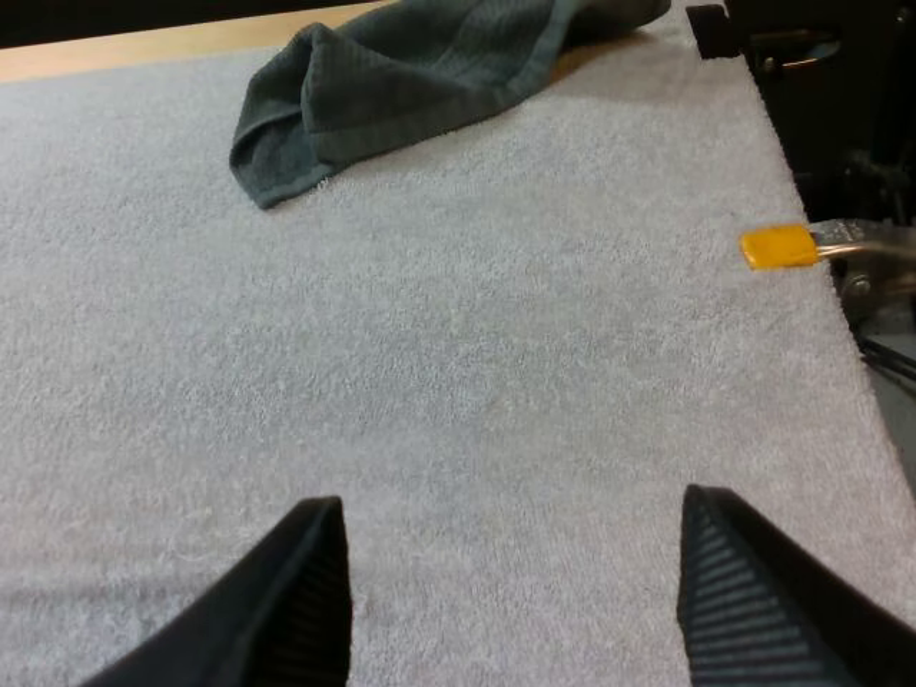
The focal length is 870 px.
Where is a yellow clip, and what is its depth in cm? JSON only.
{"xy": [787, 244], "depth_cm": 45.0}
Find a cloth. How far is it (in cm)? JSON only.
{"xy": [415, 70], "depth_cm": 53.9}
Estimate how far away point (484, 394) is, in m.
0.417
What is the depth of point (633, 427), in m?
0.394
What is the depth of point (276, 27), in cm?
65.4
